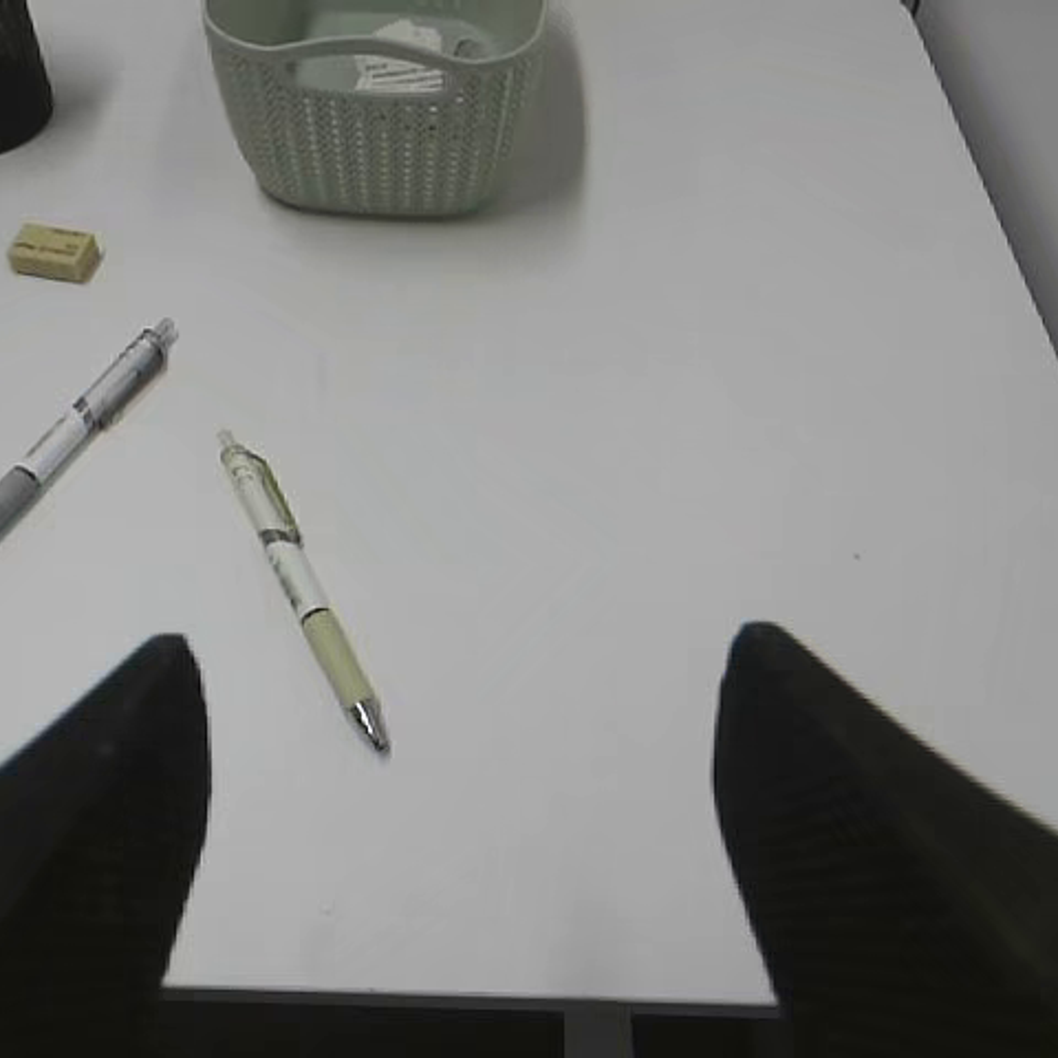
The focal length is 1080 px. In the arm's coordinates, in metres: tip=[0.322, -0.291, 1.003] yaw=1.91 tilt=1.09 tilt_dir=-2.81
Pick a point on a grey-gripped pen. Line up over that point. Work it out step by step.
Grey-gripped pen: at (42, 455)
Spot straight below the gripper: below the picture
Error right in the picture ≈ -0.149 m
Error up in the picture ≈ 0.211 m
Picture right, in the arm's axes = (cos(yaw), sin(yaw)) = (cos(1.91), sin(1.91)) = (-0.333, 0.943)
Picture up, in the arm's axes = (-sin(yaw), cos(yaw)) = (-0.943, -0.333)
Move = error right · picture right + error up · picture up = -0.149 · (-0.333, 0.943) + 0.211 · (-0.943, -0.333) = (-0.149, -0.211) m
Target = tip + move = (0.322, -0.291) + (-0.149, -0.211) = (0.173, -0.502) m
Distance to move = √((-0.149)² + (-0.211)²) = 0.258 m
Lined up before the move (within 0.02 m)? 0.258 ≥ 0.02, so no
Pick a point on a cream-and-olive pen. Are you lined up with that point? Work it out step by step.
Cream-and-olive pen: at (298, 589)
Spot straight below the gripper: below the picture
Error right in the picture ≈ -0.050 m
Error up in the picture ≈ 0.152 m
Picture right, in the arm's axes = (cos(yaw), sin(yaw)) = (cos(1.91), sin(1.91)) = (-0.333, 0.943)
Picture up, in the arm's axes = (-sin(yaw), cos(yaw)) = (-0.943, -0.333)
Move = error right · picture right + error up · picture up = -0.050 · (-0.333, 0.943) + 0.152 · (-0.943, -0.333) = (-0.127, -0.098) m
Target = tip + move = (0.322, -0.291) + (-0.127, -0.098) = (0.195, -0.389) m
Distance to move = √((-0.127)² + (-0.098)²) = 0.160 m
Lined up (within 0.02 m)? 0.160 ≥ 0.02, so no
